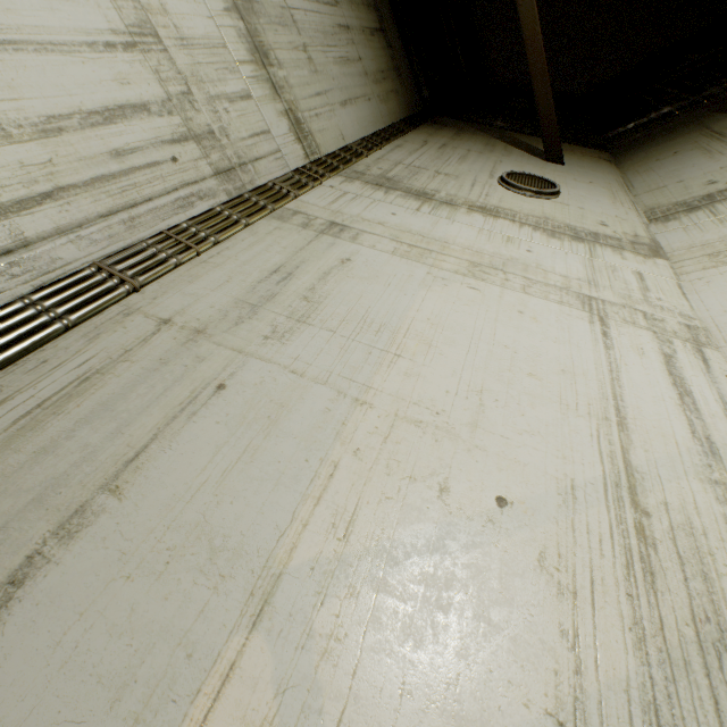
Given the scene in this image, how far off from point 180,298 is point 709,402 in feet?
10.7

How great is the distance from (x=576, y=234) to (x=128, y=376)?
14.1 ft

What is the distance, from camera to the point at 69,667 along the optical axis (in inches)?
39.8

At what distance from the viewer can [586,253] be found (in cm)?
357

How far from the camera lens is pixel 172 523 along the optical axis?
1316 mm

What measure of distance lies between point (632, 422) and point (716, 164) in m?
5.47

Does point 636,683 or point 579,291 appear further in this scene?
point 579,291

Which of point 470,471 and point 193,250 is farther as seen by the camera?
point 193,250

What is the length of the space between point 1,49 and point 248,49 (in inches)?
94.7

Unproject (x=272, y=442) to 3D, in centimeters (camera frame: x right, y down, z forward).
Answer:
(-40, 35, 161)

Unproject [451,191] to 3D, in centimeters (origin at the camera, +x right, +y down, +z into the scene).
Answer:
(108, -211, 446)

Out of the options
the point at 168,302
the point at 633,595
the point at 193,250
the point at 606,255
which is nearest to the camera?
the point at 633,595

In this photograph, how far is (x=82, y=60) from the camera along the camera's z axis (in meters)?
2.43

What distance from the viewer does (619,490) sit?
1.65m

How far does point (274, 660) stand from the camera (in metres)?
1.08

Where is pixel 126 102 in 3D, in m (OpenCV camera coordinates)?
(-1.72, -1.90, 2.64)

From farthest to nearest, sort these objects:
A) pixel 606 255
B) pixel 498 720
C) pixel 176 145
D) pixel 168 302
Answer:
pixel 606 255 > pixel 176 145 > pixel 168 302 > pixel 498 720

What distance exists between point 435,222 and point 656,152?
18.5ft

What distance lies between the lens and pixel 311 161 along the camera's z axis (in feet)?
14.0

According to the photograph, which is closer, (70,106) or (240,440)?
(240,440)

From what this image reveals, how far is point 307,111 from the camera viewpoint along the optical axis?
4504 mm

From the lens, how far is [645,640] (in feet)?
4.04

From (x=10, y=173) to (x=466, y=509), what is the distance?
9.76 ft
